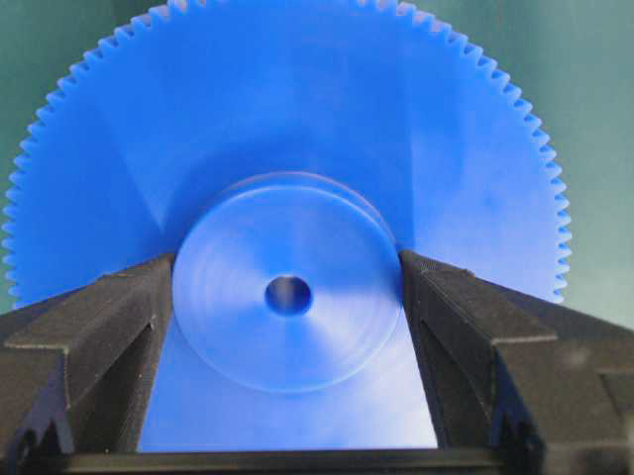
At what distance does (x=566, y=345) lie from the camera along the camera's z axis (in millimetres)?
95

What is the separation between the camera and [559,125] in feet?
0.818

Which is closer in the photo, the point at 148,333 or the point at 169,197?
the point at 148,333

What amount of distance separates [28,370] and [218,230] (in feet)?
0.239

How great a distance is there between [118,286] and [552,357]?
0.280 ft

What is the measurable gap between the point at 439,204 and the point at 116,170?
9.1 centimetres

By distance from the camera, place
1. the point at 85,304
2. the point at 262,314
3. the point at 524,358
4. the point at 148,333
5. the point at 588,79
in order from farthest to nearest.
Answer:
the point at 588,79, the point at 262,314, the point at 148,333, the point at 85,304, the point at 524,358

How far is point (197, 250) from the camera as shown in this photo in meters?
0.161

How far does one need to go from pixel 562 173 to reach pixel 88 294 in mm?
199

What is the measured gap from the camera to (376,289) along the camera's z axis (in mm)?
164

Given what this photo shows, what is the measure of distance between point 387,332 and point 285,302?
0.028 m

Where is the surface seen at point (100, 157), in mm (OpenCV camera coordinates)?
(-56, -21, 173)

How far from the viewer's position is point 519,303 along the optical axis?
0.114 m

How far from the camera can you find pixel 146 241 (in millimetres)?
180

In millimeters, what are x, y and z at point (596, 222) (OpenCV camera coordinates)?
(121, -5, 261)

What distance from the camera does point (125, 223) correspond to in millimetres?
179

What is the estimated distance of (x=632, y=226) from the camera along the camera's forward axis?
0.261m

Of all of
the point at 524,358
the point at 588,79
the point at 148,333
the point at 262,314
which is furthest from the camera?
the point at 588,79

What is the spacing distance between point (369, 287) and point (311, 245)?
1.9 cm

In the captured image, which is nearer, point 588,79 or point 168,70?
point 168,70

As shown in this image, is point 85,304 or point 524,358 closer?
point 524,358

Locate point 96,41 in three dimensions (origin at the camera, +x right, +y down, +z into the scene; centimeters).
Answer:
(-8.2, -7.6, 24.6)

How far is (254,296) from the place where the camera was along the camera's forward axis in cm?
16.5
